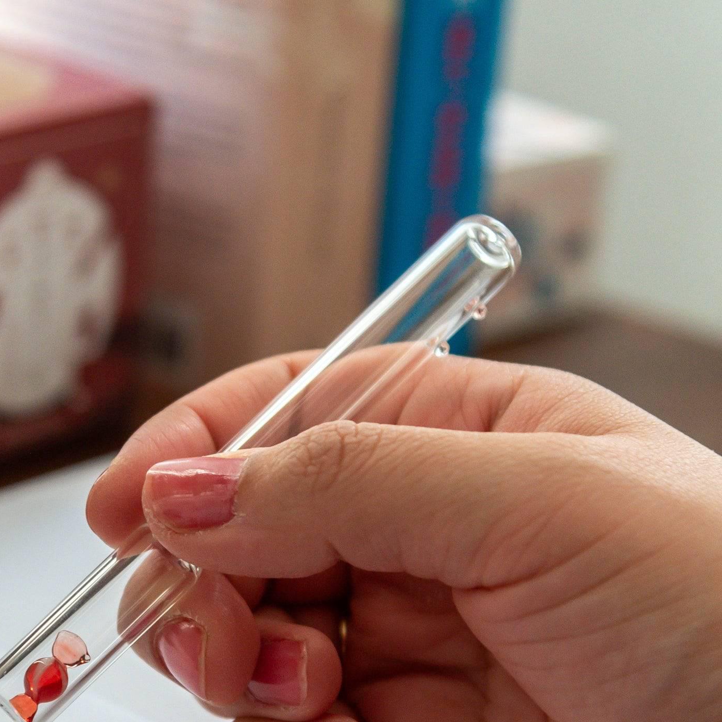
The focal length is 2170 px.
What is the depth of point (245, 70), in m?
0.45
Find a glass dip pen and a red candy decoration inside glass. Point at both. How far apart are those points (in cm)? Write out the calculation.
Glass dip pen: pixel (153, 570), depth ≈ 31.0 cm
Red candy decoration inside glass: pixel (49, 674), depth ≈ 30.0 cm
Gap across the image ≈ 2.0 cm
Depth gap = 31.0 - 30.0 = 1.0 cm
Total distance = √(gap across the image² + depth gap²) = √(2.0² + 1.0²) = 2.2 cm
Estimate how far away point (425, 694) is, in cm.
33.0
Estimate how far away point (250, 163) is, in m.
0.45
